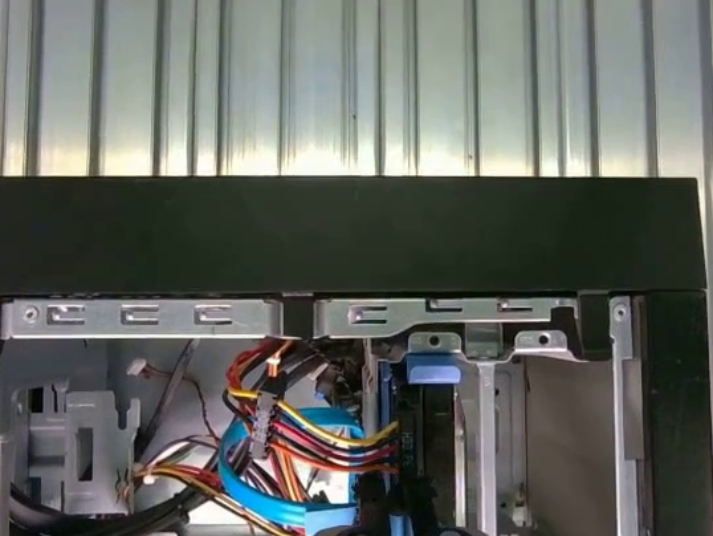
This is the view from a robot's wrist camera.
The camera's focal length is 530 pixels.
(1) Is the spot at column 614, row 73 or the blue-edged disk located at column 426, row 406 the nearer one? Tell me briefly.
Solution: The blue-edged disk located at column 426, row 406.
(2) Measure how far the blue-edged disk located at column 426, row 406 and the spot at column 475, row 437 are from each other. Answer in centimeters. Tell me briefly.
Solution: Approximately 2 cm.
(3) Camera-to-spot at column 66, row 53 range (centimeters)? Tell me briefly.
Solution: That's 34 cm.
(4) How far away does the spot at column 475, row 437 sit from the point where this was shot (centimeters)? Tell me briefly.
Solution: I'd estimate 18 cm.
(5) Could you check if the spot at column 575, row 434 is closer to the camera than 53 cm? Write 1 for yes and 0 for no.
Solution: 1
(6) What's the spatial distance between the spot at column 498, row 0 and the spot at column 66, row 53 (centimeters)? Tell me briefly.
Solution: ~28 cm
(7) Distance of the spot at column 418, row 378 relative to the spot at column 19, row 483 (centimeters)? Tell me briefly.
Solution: I'd say 26 cm.
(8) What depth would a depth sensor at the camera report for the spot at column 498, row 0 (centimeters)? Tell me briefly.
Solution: 35 cm or so.
